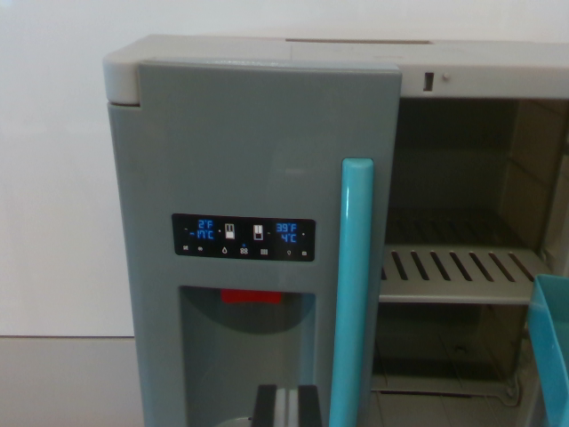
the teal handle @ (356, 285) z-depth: 32.3 cm
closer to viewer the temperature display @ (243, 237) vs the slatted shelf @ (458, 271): the temperature display
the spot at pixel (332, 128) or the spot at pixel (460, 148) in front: the spot at pixel (332, 128)
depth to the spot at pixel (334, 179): 31.5 cm
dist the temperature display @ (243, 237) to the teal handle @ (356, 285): 7.4 cm
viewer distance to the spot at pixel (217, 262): 34.1 cm
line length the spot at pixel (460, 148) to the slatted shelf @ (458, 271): 14.7 cm
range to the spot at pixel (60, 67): 52.5 cm
